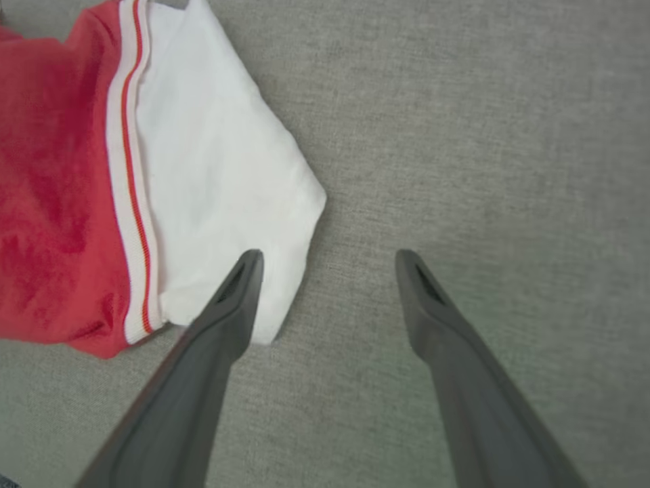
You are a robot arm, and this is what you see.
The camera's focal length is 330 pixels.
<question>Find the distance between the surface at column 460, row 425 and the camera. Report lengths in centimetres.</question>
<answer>Somewhere near 6.6 cm.</answer>
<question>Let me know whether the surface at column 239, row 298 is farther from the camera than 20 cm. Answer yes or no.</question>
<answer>No.</answer>
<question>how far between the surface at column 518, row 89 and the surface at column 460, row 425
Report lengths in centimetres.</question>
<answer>The distance is about 12.9 cm.</answer>
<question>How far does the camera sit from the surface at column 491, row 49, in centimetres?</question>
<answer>13.6 cm from the camera.</answer>
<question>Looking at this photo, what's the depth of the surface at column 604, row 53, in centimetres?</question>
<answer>Its depth is about 12.8 cm.</answer>
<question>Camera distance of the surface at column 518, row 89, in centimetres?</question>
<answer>Looks like 13.1 cm.</answer>
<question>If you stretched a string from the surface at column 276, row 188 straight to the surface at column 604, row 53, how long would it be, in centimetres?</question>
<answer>Straight line: 14.4 cm.</answer>
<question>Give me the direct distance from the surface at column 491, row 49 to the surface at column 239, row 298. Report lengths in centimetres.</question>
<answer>14.2 cm or so.</answer>
